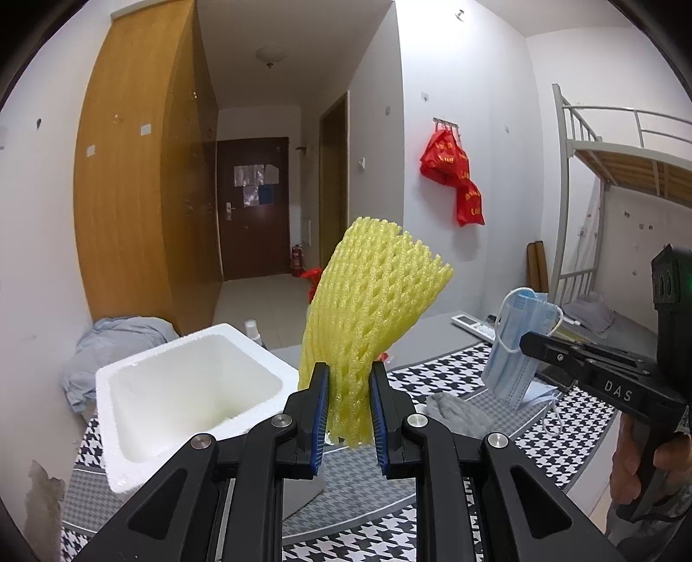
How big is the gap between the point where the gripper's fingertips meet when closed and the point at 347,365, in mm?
22

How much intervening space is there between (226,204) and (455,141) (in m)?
3.104

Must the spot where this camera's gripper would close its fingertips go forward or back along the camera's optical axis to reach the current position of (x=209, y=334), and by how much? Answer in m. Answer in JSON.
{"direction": "forward", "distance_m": 0.146}

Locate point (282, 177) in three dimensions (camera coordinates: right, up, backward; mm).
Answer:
(-939, 1772, -3431)

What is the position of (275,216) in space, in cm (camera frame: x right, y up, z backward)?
(-104.4, 121.8, -359.5)

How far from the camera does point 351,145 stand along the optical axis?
1.861 m

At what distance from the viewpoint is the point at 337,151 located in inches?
99.57

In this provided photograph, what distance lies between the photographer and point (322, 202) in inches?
106.91

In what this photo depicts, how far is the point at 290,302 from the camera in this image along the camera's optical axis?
283.8cm

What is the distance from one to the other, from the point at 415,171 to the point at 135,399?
1.519 metres

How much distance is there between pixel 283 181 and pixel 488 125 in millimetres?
2860

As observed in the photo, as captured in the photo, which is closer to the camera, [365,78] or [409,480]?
[409,480]

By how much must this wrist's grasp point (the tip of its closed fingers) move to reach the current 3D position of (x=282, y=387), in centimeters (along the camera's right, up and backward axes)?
(-5.3, -3.5, -7.3)

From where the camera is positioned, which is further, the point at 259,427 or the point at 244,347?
the point at 244,347

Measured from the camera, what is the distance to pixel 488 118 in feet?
4.495

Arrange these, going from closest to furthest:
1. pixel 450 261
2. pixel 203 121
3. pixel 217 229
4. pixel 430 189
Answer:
pixel 430 189 < pixel 450 261 < pixel 203 121 < pixel 217 229

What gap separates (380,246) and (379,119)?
5.642 ft

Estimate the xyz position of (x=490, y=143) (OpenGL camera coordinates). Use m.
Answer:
(1.010, 1.118, -1.444)

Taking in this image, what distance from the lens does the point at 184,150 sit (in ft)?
4.500

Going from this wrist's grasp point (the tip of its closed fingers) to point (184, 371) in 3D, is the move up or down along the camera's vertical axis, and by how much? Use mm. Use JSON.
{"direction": "down", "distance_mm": 46}

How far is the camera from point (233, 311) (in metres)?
2.578

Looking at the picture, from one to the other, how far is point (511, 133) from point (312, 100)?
7.836 feet

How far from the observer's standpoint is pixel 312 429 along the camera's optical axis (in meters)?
0.076

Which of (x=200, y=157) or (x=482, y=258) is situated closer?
(x=482, y=258)

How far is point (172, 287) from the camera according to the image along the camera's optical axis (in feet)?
3.937

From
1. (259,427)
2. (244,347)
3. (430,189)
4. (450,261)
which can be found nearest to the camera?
(259,427)

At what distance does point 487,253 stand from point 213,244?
294.4 centimetres
